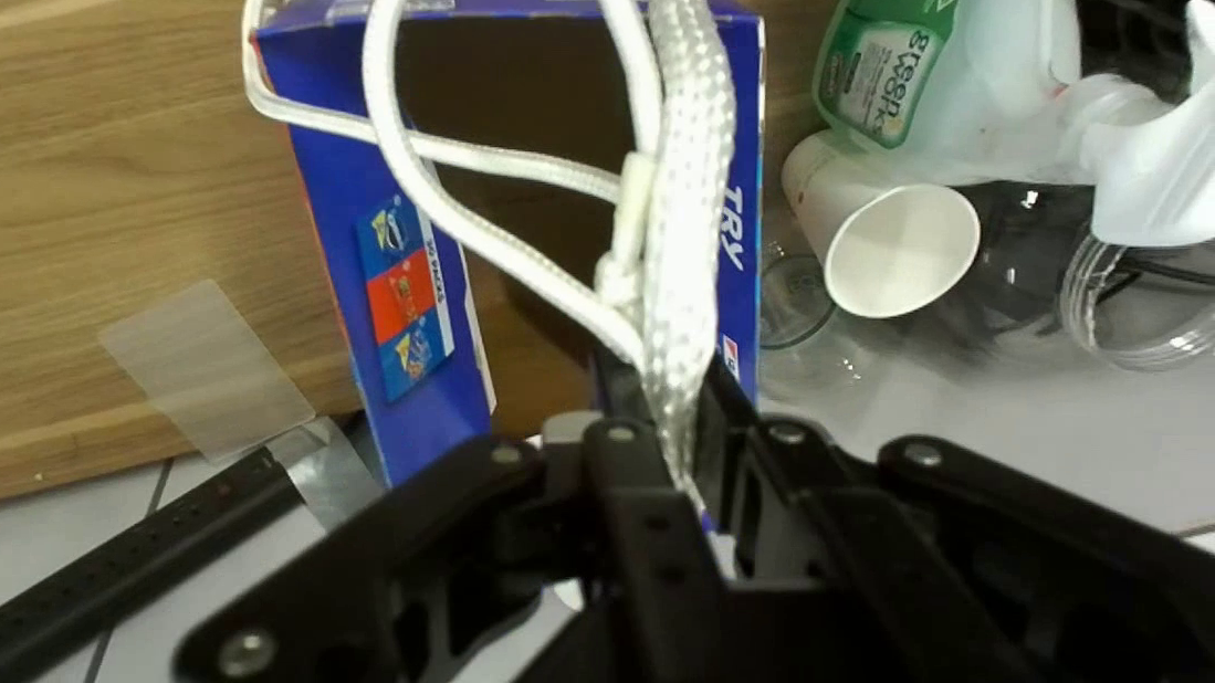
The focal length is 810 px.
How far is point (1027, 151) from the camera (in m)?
0.36
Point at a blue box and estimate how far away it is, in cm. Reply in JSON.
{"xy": [381, 237], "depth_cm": 33.1}
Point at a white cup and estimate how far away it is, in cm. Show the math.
Pixel: (888, 226)
Edges: (835, 302), (895, 176)
Apparent size = sqrt((895 - 835)^2 + (302 - 176)^2) = 140 px
Actual size ≈ 8.0 cm
Distance = focal length * actual size / apparent size = 810 * 8.0 / 140 = 46.3 cm
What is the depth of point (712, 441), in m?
0.15
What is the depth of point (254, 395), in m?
0.60
